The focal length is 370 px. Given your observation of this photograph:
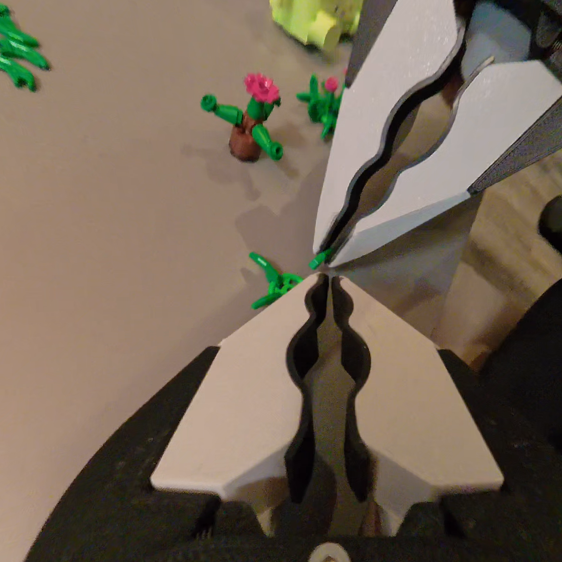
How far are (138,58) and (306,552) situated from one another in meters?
0.225

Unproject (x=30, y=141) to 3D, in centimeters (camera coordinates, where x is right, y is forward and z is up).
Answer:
(-9.4, 16.7, 5.2)

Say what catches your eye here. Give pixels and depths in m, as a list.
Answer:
- pink flower (253, 121): 0.180 m
- tan table (40, 305): 0.139 m
- small pink-flowered plant (322, 102): 0.223 m

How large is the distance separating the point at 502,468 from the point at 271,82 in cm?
17.0

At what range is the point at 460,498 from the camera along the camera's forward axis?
0.180 feet

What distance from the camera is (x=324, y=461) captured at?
0.138m

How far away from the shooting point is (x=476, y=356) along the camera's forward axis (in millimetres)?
191

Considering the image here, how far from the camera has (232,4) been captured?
25.2cm

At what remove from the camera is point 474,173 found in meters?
0.125

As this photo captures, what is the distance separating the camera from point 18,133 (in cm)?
16.7

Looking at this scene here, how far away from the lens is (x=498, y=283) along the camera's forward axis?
225mm

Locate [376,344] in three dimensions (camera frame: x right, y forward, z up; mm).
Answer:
(27, 94, -18)

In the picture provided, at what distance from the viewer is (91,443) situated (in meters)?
0.123
